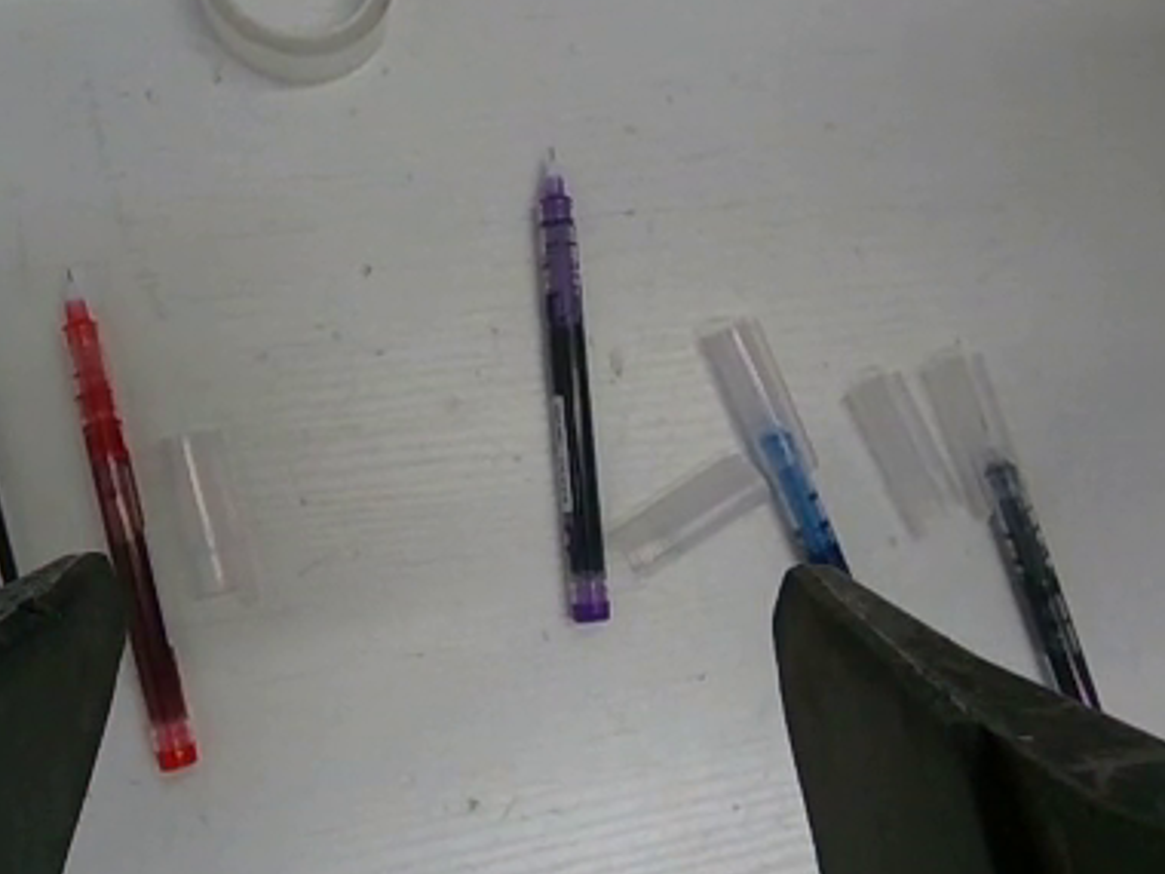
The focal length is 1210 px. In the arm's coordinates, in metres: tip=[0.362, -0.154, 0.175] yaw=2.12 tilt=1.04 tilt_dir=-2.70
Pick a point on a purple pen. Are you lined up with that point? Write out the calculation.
Purple pen: pixel (587, 596)
Spot straight below the gripper: (354, 608)
Gap right in the picture ≈ 0.058 m
Gap up in the picture ≈ 0.003 m
Picture right, in the arm's axes = (cos(yaw), sin(yaw)) = (cos(2.12), sin(2.12)) = (-0.522, 0.853)
Picture up, in the arm's axes = (-sin(yaw), cos(yaw)) = (-0.853, -0.522)
Move = gap right · picture right + gap up · picture up = 0.058 · (-0.522, 0.853) + 0.003 · (-0.853, -0.522) = (-0.033, 0.048) m
Target = tip + move = (0.362, -0.154) + (-0.033, 0.048) = (0.329, -0.106) m
Distance to move = √((-0.033)² + 0.048²) = 0.058 m
Lined up (within 0.02 m)? 0.058 ≥ 0.02, so no
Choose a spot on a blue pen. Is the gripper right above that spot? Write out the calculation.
Blue pen: pixel (737, 351)
Spot straight below the gripper: (354, 608)
Gap right in the picture ≈ 0.101 m
Gap up in the picture ≈ 0.069 m
Picture right, in the arm's axes = (cos(yaw), sin(yaw)) = (cos(2.12), sin(2.12)) = (-0.522, 0.853)
Picture up, in the arm's axes = (-sin(yaw), cos(yaw)) = (-0.853, -0.522)
Move = gap right · picture right + gap up · picture up = 0.101 · (-0.522, 0.853) + 0.069 · (-0.853, -0.522) = (-0.112, 0.050) m
Target = tip + move = (0.362, -0.154) + (-0.112, 0.050) = (0.250, -0.104) m
Distance to move = √((-0.112)² + 0.050²) = 0.123 m
Lined up (within 0.02 m)? 0.123 ≥ 0.02, so no
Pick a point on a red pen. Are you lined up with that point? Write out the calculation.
Red pen: pixel (118, 495)
Spot straight below the gripper: (354, 608)
Gap right in the picture ≈ -0.058 m
Gap up in the picture ≈ 0.026 m
Picture right, in the arm's axes = (cos(yaw), sin(yaw)) = (cos(2.12), sin(2.12)) = (-0.522, 0.853)
Picture up, in the arm's axes = (-sin(yaw), cos(yaw)) = (-0.853, -0.522)
Move = gap right · picture right + gap up · picture up = -0.058 · (-0.522, 0.853) + 0.026 · (-0.853, -0.522) = (0.008, -0.063) m
Target = tip + move = (0.362, -0.154) + (0.008, -0.063) = (0.370, -0.217) m
Distance to move = √(0.008² + (-0.063)²) = 0.064 m
Lined up (within 0.02 m)? 0.064 ≥ 0.02, so no
